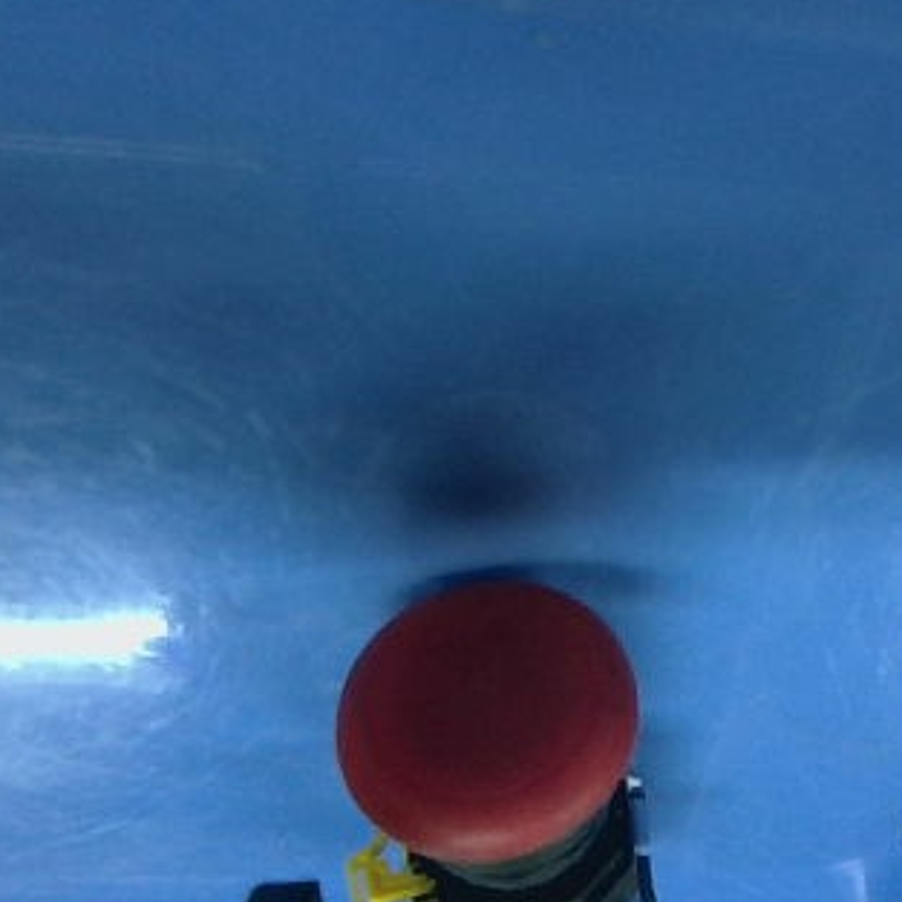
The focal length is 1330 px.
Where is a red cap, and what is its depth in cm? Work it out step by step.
Location: (485, 721)
Endpoints: (338, 723), (635, 723)
Size in pixels = 635 - 338 = 297 px
Actual size ≈ 3.6 cm
Distance = focal length · actual size / size in pixels = 1330 · 3.6 / 297 = 16.1 cm
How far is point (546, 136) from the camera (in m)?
0.126
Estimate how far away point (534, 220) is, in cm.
13.3
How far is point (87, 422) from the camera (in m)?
0.149
